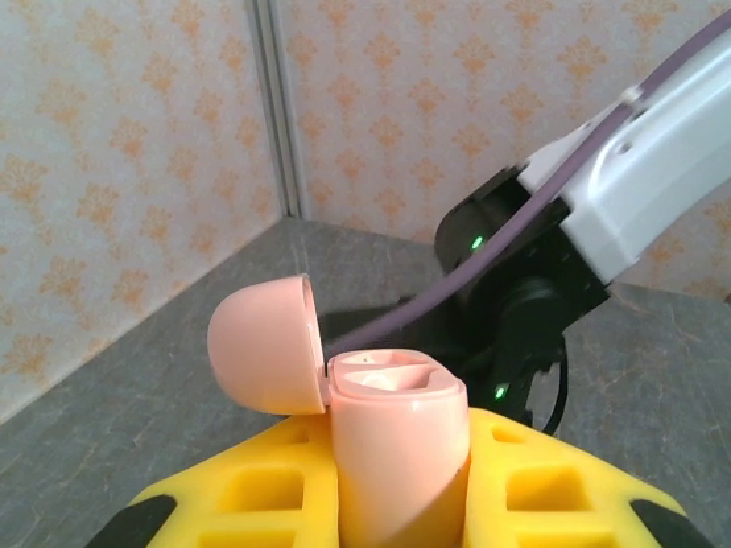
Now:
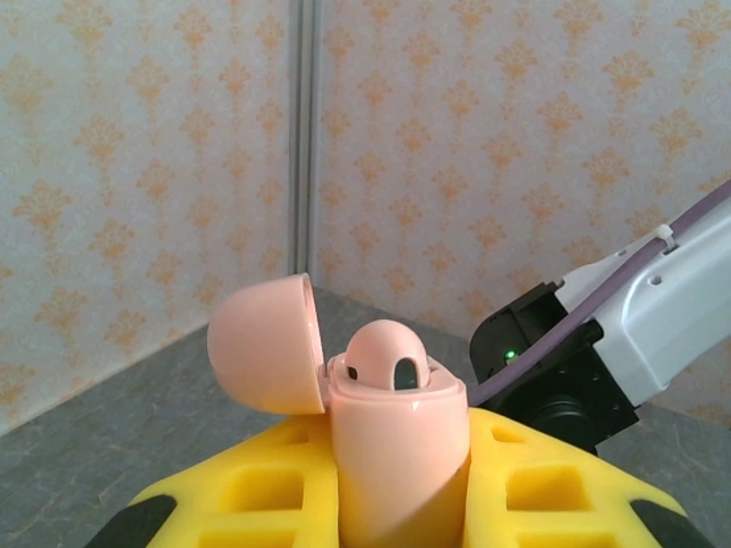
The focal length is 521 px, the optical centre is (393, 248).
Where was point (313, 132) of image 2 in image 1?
[281, 64]
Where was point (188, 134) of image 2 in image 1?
[151, 84]
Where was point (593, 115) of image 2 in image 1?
[563, 3]
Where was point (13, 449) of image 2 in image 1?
[48, 411]
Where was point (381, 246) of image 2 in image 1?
[368, 170]
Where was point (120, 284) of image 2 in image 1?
[116, 245]
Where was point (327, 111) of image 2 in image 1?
[292, 39]
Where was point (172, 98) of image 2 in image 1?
[126, 49]
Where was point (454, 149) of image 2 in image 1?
[426, 61]
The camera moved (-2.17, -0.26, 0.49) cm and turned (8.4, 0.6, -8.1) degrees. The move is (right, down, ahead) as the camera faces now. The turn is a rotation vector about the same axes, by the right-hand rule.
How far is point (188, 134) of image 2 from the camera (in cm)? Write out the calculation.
In image 1: (151, 84)
Lens distortion: small
Without the rotation = (151, 84) rotated by (-8.4, -0.6, 8.1) degrees = (173, 133)
Shift in x = 173 - 188 = -15 px
Pixels from centre = 173 - 393 = -220 px
Depth = (focal length * move right - pixels from centre * move ahead) / shift = (521 * (-2.17) - (-220) * 0.49) / (-15) = (-1130.57 - (-107.8)) / (-15) = -1022.77 / (-15) = 68.2 cm
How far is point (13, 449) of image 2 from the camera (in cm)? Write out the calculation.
In image 1: (48, 411)
Lens distortion: small
Without the rotation = (48, 411) rotated by (-8.4, -0.6, 8.1) degrees = (-5, 446)
Shift in x = -5 - 13 = -18 px
Pixels from centre = -5 - 393 = -398 px
Depth = (focal length * move right - pixels from centre * move ahead) / shift = (521 * (-2.17) - (-398) * 0.49) / (-18) = (-1130.57 - (-195.02)) / (-18) = -935.55 / (-18) = 52.0 cm
